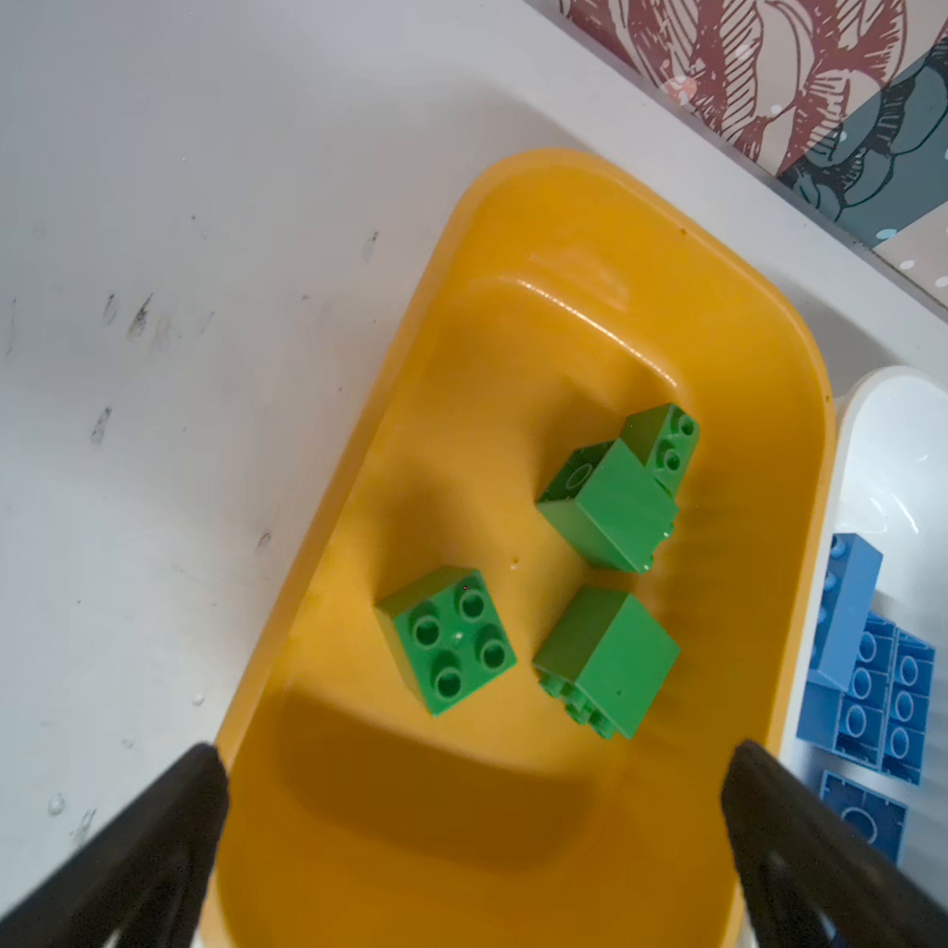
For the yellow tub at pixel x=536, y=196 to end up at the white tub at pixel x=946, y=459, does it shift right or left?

right

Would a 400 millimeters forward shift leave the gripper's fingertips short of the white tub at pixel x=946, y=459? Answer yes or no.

no

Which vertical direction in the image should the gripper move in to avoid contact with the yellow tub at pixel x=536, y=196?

down

